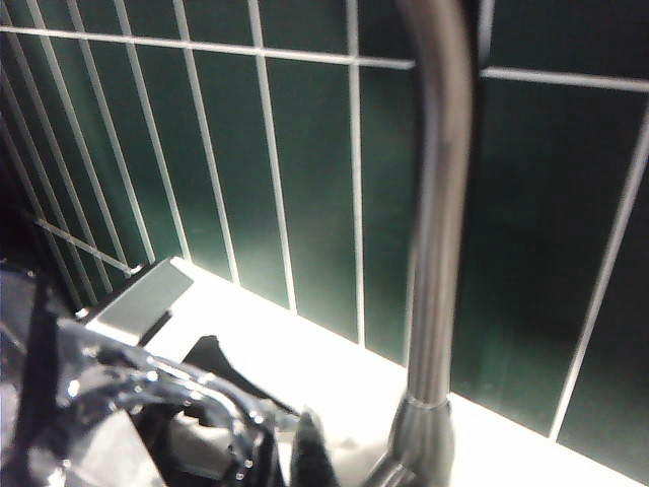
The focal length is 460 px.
At what distance from the camera does the spot at (15, 200) appear (centimeters)?
Answer:
79.4 centimetres
What's the camera-distance offset of the spot at (288, 145) beyond the spot at (554, 375) (centimeters)?
Answer:
4.7 centimetres
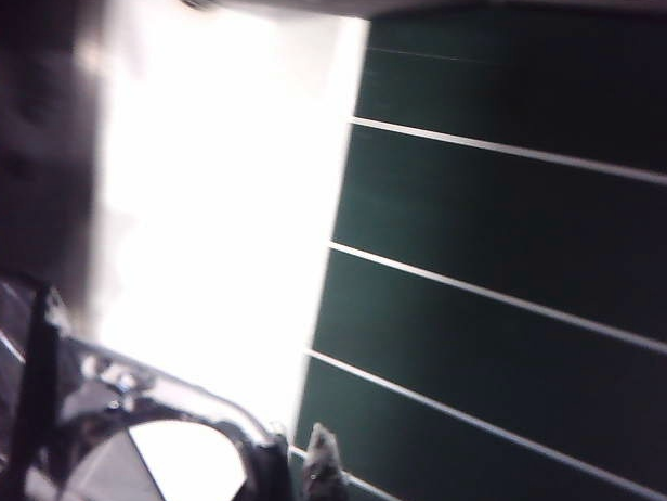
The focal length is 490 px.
At what distance from the camera does the spot at (580, 183) appear (centimeters)?
Answer:
24.1 centimetres
What's the camera-distance offset of the spot at (340, 90) beyond the spot at (86, 248) (centimeters)?
Answer:
6.3 centimetres
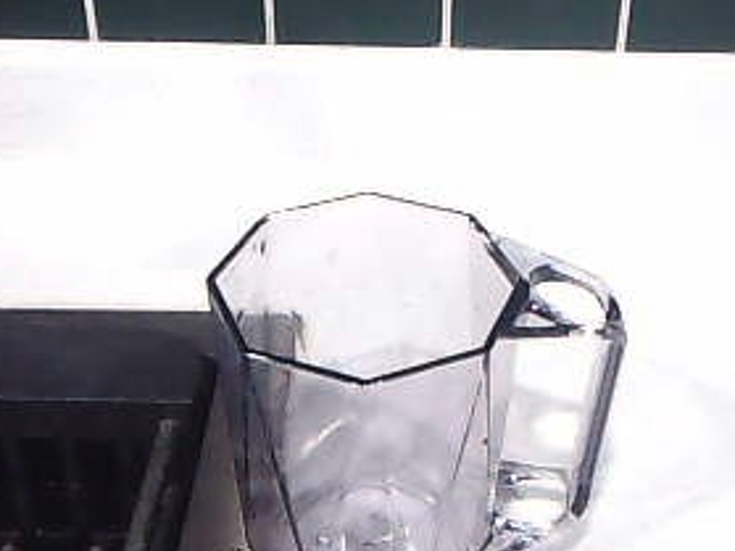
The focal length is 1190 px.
At what distance from the camera does the spot at (501, 127) appear (centimeters)?
Answer:
52.8 centimetres
